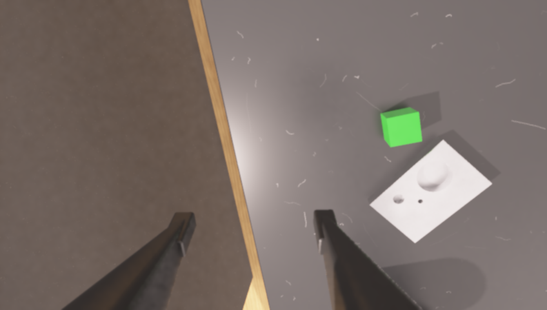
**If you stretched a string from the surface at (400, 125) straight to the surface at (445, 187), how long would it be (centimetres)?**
Roughly 8.7 centimetres

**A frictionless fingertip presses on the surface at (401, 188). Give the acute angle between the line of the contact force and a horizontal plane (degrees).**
Roughly 90 deg

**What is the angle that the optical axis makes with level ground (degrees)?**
Roughly 70 deg

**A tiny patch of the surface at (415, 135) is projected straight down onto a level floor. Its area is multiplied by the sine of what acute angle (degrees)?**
Roughly 90 deg

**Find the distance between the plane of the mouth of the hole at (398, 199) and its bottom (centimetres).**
Roughly 0.7 centimetres

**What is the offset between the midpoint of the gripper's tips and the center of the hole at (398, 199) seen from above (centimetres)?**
Roughly 13.7 centimetres

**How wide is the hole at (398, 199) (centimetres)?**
Roughly 1.1 centimetres

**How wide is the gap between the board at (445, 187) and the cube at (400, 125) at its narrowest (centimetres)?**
Roughly 2.0 centimetres

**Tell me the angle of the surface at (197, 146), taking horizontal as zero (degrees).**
Roughly 90 deg

